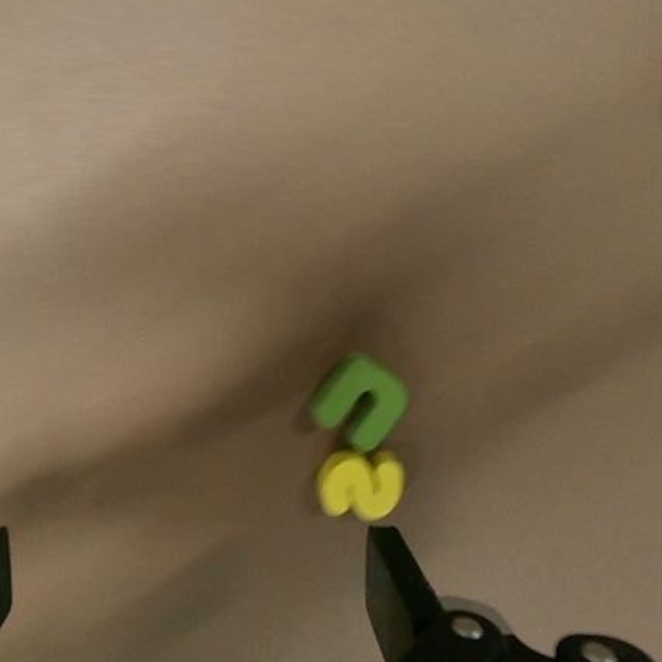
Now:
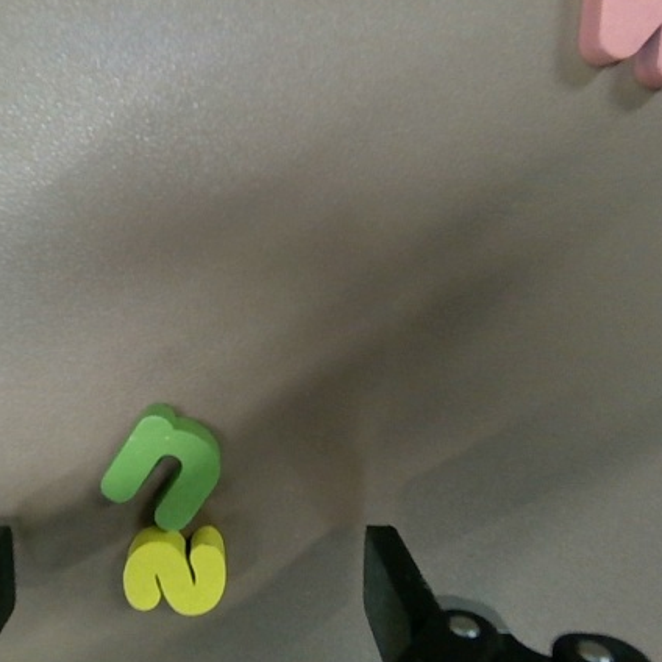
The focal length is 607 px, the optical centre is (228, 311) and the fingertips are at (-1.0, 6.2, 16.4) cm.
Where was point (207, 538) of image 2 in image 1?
[389, 457]
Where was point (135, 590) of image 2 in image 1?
[328, 500]
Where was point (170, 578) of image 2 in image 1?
[358, 489]
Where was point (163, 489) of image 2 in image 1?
[353, 419]
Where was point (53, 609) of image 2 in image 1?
[253, 516]
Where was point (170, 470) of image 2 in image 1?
[360, 404]
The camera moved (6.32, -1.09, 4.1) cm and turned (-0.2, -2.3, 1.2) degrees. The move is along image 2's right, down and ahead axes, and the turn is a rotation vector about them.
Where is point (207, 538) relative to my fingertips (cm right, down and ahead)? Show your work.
Same point in image 1: (389, 457)
Lens distortion: small
With the camera's turn undone = (389, 457) rotated by (0.2, 2.3, -1.2) degrees = (418, 453)
Parallax in x = 418 − 207 = 211 px
Pixels from centre = 418 − 228 = 190 px
Depth = (focal length × move right − pixels from centre × move ahead) / parallax = (607 × 6.32 − 190 × 4.1) / 211 = (3836.24 − 779) / 211 = 3057.24 / 211 = 14.5 cm
Right of the camera = (x − centre x) × depth / focal length = (207 − 228) × 14.5 / 607 = -0.5 cm
Down from the camera = (y − centre y) × depth / focal length = (538 − 311) × 14.5 / 607 = 5.4 cm
From the fingertips = (right, down, depth) − fingertips = (-0.5, 5.4, 14.5) − (-1.0, 6.2, 16.4) = (0.5, -0.8, -1.9) cm
Between the fingers? yes
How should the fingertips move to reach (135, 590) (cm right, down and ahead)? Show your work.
Same point in image 1: (328, 500)
Lens distortion: small
With the camera's turn undone = (328, 500) rotated by (0.2, 2.3, -1.2) degrees = (357, 497)
Parallax in x = 357 − 135 = 222 px
Pixels from centre = 357 − 228 = 129 px
Depth = (focal length × move right − pixels from centre × move ahead) / parallax = (607 × 6.32 − 129 × 4.1) / 222 = (3836.24 − 528.9) / 222 = 3307.34 / 222 = 14.9 cm
Right of the camera = (x − centre x) × depth / focal length = (135 − 228) × 14.9 / 607 = -2.3 cm
Down from the camera = (y − centre y) × depth / focal length = (590 − 311) × 14.9 / 607 = 6.8 cm
From the fingertips = (right, down, depth) − fingertips = (-2.3, 6.8, 14.9) − (-1.0, 6.2, 16.4) = (-1.3, 0.6, -1.5) cm
Between the fingers? yes
